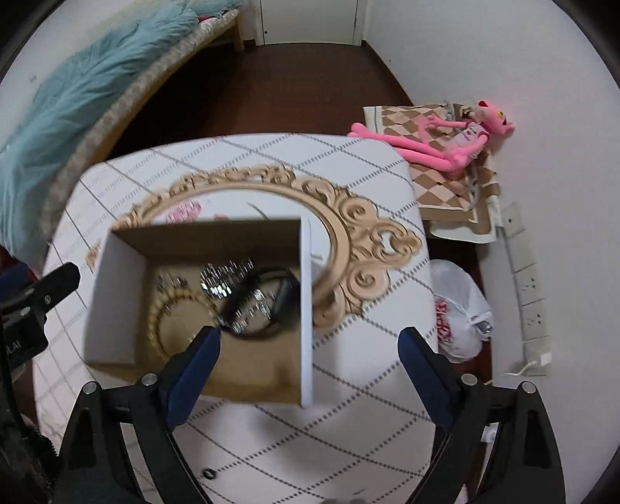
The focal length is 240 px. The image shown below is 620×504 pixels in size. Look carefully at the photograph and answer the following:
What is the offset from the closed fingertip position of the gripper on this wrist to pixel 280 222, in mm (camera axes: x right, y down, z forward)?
(-20, -65, 32)

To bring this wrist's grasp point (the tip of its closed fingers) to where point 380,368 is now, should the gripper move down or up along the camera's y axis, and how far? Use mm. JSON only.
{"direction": "down", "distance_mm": 56}

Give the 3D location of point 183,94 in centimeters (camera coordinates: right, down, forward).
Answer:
(-79.8, -107.9, 108.6)

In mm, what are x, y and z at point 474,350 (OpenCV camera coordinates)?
(446, 233, 500)

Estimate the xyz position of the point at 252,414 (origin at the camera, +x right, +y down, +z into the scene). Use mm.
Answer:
(-48, 130, 172)

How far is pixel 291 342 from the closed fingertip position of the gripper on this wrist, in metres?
0.074

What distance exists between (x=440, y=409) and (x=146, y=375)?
0.351 feet

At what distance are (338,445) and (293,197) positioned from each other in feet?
0.815

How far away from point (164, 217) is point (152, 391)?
237 millimetres

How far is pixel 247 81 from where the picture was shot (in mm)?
1117

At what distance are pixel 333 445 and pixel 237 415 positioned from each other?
8.8cm

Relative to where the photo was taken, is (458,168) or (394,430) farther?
(458,168)

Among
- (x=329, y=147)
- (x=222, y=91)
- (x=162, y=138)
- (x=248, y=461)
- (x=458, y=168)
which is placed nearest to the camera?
(x=248, y=461)

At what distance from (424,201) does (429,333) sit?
1.406 feet

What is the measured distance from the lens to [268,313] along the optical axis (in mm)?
202

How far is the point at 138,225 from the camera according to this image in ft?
0.514

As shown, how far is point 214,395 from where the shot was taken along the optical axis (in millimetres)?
124

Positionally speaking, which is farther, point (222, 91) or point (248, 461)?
point (222, 91)

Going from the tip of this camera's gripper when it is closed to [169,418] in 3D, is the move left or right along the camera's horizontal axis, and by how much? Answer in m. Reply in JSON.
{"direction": "left", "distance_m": 0.046}

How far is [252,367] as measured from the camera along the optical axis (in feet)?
0.611

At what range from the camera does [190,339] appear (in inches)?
7.54

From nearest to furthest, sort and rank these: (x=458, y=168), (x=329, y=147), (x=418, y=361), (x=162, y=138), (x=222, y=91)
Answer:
(x=418, y=361)
(x=329, y=147)
(x=458, y=168)
(x=162, y=138)
(x=222, y=91)

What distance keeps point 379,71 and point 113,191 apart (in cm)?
175.6

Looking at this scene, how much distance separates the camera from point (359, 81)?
44.36 inches

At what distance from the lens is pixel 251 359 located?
0.189 m

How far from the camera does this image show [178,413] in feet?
0.203
